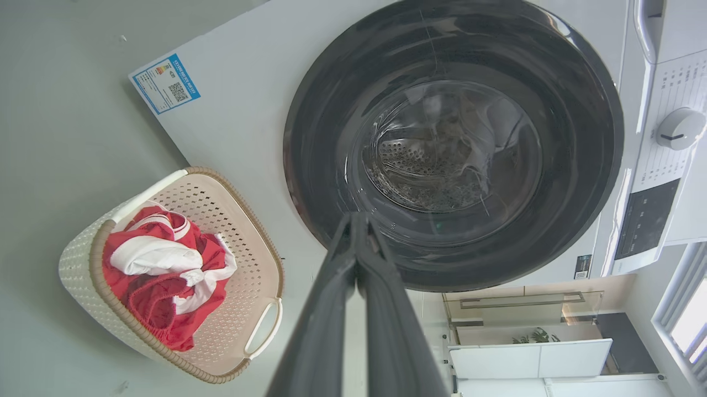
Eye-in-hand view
measured depth of the point at (495, 274): 50 cm
measured depth of the point at (164, 324): 37 cm
measured depth of the point at (616, 229): 46 cm
measured depth of the point at (612, 24): 29 cm
